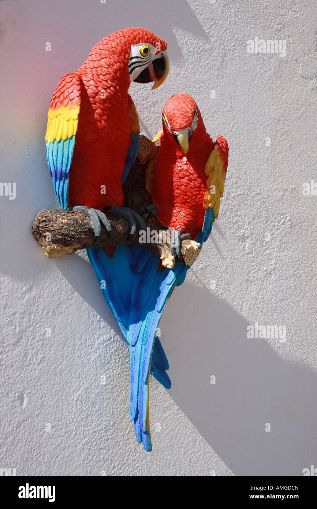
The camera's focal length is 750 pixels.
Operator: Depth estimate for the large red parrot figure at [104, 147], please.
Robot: Somewhere near 112.2 centimeters.
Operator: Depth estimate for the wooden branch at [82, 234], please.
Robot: Somewhere near 110.1 centimeters.
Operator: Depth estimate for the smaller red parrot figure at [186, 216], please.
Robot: Somewhere near 118.5 centimeters.
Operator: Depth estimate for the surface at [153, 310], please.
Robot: Somewhere near 118.7 centimeters.
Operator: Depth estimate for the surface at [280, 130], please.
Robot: Somewhere near 151.5 centimeters.
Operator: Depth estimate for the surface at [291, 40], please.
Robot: Somewhere near 152.9 centimeters.
